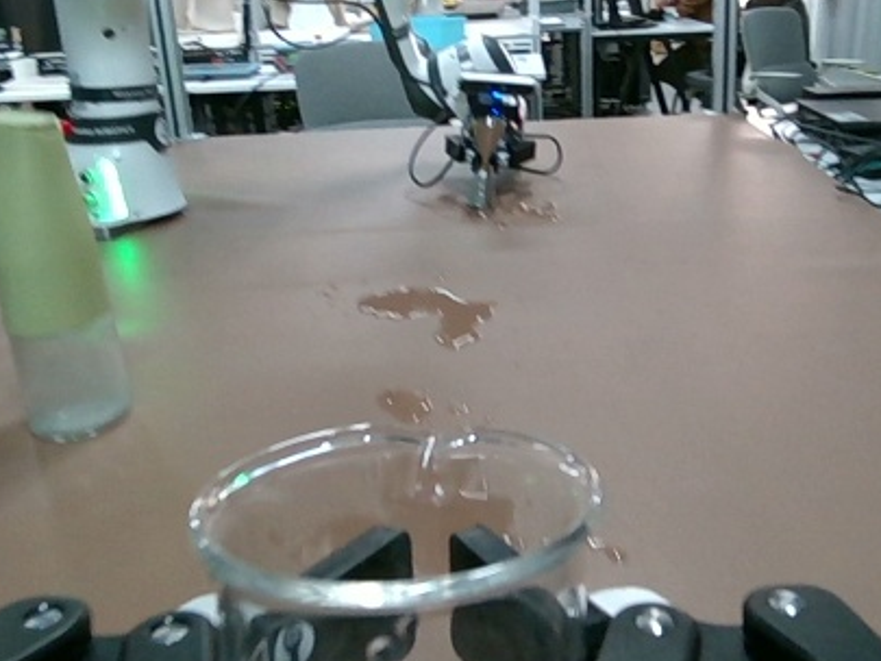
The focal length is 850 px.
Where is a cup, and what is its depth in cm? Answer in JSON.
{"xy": [431, 646], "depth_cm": 11.1}
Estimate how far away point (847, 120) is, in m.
1.434
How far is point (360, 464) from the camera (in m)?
0.193
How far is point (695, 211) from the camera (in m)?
1.117
